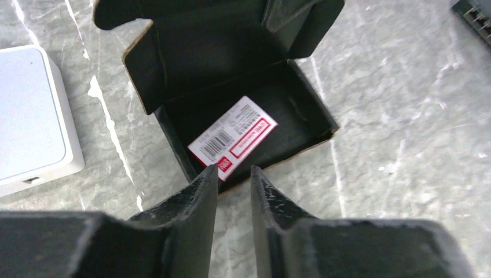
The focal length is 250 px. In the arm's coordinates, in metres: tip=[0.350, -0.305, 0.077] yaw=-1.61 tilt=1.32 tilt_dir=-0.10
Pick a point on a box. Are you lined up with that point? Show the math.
Box: at (41, 157)
Where the gripper would land if lowered vertically: (222, 189)
Error right in the picture ≈ -0.124 m
Error up in the picture ≈ 0.011 m
Picture right, in the arm's axes = (cos(yaw), sin(yaw)) = (cos(-1.61), sin(-1.61)) = (-0.039, -0.999)
Picture up, in the arm's axes = (-sin(yaw), cos(yaw)) = (0.999, -0.039)
Move = error right × picture right + error up × picture up = -0.124 × (-0.039, -0.999) + 0.011 × (0.999, -0.039) = (0.016, 0.123) m
New position = tip + move = (0.350, -0.305) + (0.016, 0.123) = (0.366, -0.182) m
Distance to move = √(0.016² + 0.123²) = 0.124 m
Lined up (within 0.02 m)? 0.124 ≥ 0.02, so no
